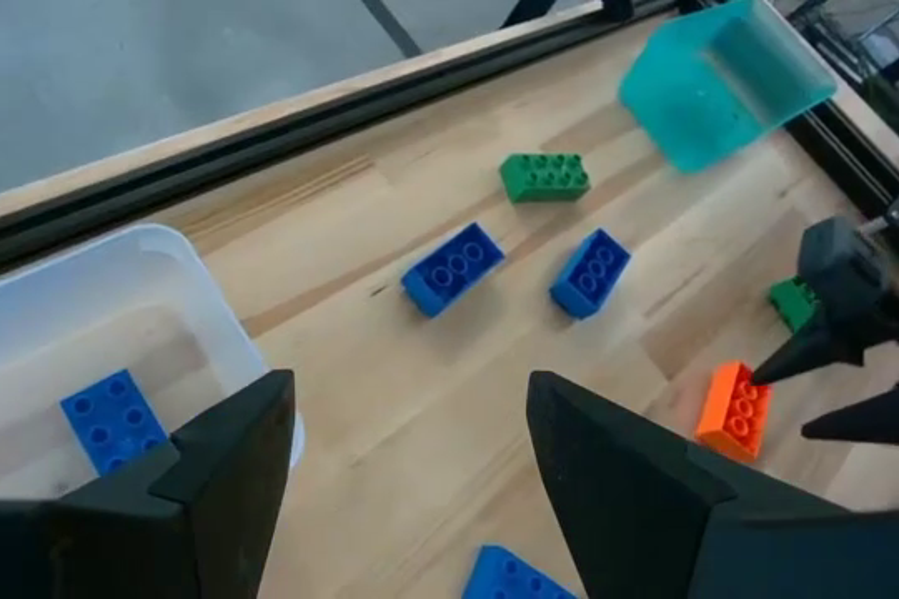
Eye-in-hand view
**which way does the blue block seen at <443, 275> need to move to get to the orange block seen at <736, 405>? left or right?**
right

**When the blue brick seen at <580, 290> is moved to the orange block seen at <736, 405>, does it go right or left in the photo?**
right

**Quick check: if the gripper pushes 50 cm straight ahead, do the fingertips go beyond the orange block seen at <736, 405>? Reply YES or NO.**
YES

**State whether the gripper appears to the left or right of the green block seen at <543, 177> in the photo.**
left

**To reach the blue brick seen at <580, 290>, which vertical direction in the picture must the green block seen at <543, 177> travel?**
down

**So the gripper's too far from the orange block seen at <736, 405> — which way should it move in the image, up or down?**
down

